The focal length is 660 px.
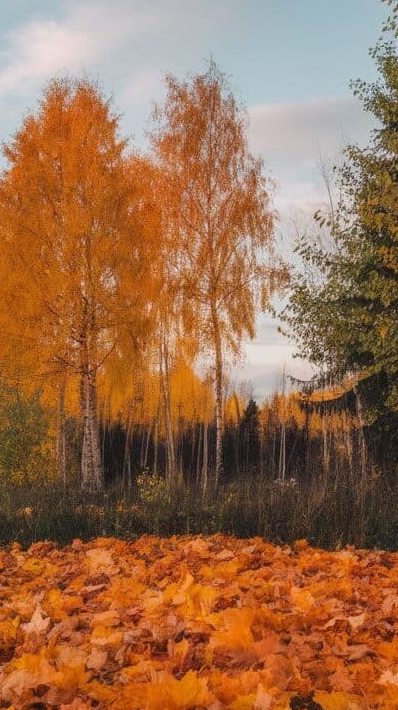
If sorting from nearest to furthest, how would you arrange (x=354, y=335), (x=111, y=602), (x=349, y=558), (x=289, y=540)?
1. (x=111, y=602)
2. (x=349, y=558)
3. (x=289, y=540)
4. (x=354, y=335)

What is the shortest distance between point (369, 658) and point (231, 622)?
55 centimetres

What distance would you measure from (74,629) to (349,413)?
574 inches

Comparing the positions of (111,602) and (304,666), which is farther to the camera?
(111,602)

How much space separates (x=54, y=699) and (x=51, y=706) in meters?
0.02

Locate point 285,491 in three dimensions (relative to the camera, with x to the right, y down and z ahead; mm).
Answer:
(1067, 1686, 8055)

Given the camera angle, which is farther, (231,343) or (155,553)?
(231,343)

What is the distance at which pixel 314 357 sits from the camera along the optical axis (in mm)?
14305

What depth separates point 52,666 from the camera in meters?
2.27

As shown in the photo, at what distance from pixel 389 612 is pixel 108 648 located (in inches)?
54.8

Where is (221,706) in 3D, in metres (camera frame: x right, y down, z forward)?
(0.06, 1.00, 1.81)

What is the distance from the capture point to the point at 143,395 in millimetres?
27304

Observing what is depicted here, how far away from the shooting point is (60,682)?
6.86ft

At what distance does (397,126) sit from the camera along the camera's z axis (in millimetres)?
14661

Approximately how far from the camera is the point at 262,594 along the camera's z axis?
3.50 metres

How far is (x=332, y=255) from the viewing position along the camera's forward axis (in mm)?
13987

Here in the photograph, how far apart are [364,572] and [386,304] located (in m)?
7.13

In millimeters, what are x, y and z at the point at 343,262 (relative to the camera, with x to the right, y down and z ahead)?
(2966, -1887, 13792)

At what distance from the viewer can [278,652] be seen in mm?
2329

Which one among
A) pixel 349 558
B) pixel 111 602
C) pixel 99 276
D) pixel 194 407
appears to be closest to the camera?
pixel 111 602

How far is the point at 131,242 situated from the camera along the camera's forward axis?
14950 mm

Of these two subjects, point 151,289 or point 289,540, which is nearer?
point 289,540

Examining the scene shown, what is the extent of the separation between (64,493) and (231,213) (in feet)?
29.5
